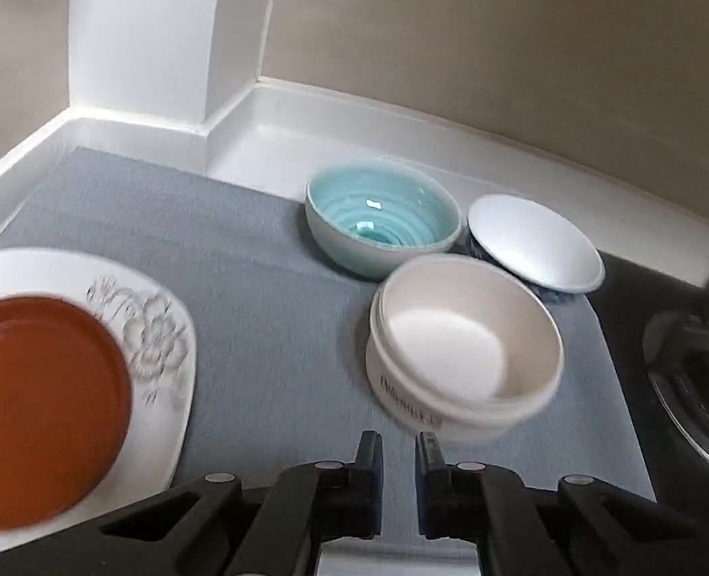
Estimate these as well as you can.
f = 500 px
Operator: Based on this photo, what's the distance between the orange plate located at [13, 404] and the white flowered plate located at [147, 330]?
A: 2.1 inches B: 3.6 inches
Robot: B
Operator: How far is the grey mat located at [254, 290] from the spot at [549, 252]?
A: 21.0 inches B: 9.7 inches
Robot: B
Operator: I'm trying to tell which is farther from the camera, the grey mat located at [254, 290] or the white flowered plate located at [147, 330].
A: the grey mat B: the white flowered plate
Robot: A
Operator: whether the orange plate located at [13, 404] is farther from the viewer than the spot at [688, 268]
A: No B: Yes
Robot: A
Operator: Where along the depth axis is the spot at [549, 252], counting from the camera?
A: 16.1 inches B: 10.3 inches
Robot: A
Operator: need distance the spot at [524, 230] to the spot at [688, 268]
A: 12.9 inches B: 2.8 inches C: 6.0 inches D: 27.7 inches
Robot: A
Operator: how far away is the spot at [210, 66] from the camera in this shot
A: 24.2 inches B: 15.3 inches
Robot: B
